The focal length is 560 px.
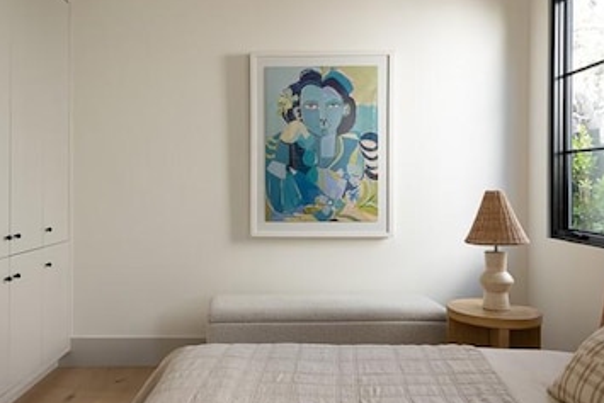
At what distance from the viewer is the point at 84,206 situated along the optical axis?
11.4 ft

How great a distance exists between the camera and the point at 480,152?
3617 millimetres

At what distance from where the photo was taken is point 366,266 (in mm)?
3591

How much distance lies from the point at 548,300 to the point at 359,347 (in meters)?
1.76

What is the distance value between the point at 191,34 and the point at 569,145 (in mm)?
2328

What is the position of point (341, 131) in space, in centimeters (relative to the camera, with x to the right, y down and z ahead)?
(24, -44, 352)

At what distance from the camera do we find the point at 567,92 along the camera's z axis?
3294 mm

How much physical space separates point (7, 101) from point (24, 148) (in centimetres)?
27

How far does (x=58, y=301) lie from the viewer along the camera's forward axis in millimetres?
3301

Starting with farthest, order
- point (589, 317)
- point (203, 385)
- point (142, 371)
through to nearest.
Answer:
point (142, 371) > point (589, 317) > point (203, 385)

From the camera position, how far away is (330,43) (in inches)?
139

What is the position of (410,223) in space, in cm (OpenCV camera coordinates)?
(68, 14, 360)

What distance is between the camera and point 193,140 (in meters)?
3.50

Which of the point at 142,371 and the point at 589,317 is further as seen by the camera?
the point at 142,371

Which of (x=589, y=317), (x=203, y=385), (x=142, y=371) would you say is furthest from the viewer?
(x=142, y=371)

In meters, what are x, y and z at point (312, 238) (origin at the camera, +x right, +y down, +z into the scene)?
(0.06, 0.23, 3.57)

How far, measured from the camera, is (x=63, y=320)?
3.38 m

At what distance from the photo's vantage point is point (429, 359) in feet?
6.41

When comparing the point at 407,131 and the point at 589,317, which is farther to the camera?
the point at 407,131

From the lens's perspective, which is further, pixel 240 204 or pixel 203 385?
pixel 240 204

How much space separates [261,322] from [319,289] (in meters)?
0.59

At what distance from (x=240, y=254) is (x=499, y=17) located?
2.20 meters

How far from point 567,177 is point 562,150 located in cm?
16
